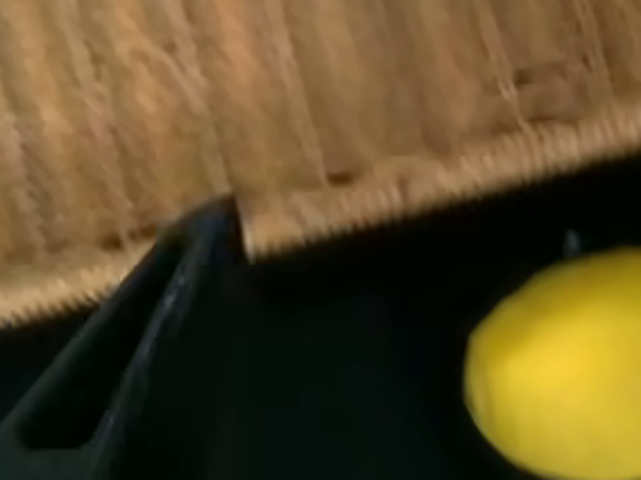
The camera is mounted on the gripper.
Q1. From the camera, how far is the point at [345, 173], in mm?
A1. 225 millimetres

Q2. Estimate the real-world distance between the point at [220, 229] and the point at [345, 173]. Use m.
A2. 0.112 metres

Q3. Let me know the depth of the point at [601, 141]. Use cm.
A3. 15.8 centimetres

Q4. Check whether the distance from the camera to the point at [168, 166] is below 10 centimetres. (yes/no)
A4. No

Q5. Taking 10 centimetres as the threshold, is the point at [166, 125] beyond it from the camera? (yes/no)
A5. Yes

